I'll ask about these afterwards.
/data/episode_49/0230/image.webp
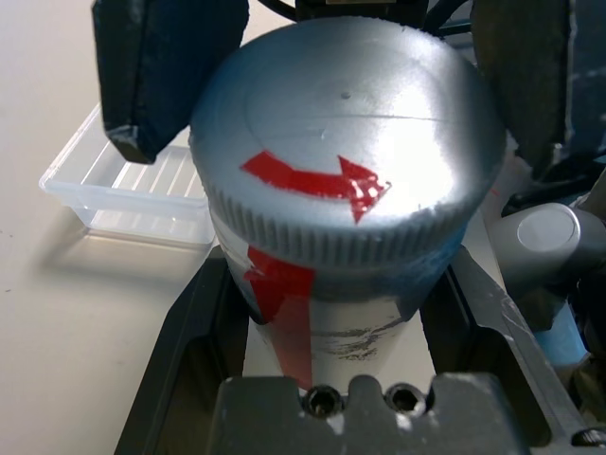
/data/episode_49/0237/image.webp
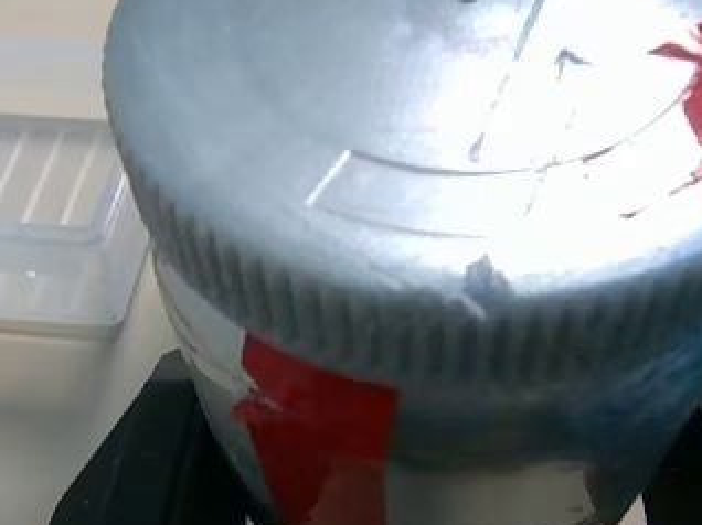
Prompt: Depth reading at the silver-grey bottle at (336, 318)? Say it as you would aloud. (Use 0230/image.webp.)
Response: Three inches

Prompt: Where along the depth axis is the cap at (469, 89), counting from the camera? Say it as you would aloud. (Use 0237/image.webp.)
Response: Three inches

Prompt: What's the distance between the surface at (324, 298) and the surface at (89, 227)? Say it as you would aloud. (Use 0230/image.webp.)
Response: Nine inches

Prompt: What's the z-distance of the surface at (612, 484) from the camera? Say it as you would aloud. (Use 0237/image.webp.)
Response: Three inches

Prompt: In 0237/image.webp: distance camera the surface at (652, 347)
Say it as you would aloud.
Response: Three inches

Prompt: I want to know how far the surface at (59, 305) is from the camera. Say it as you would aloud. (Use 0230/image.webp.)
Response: Nine inches

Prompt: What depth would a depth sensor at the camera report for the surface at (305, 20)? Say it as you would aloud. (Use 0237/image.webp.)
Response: Three inches

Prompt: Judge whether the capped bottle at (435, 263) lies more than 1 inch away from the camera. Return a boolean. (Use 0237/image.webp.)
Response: True

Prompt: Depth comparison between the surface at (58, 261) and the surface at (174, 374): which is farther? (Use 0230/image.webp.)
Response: The surface at (58, 261)

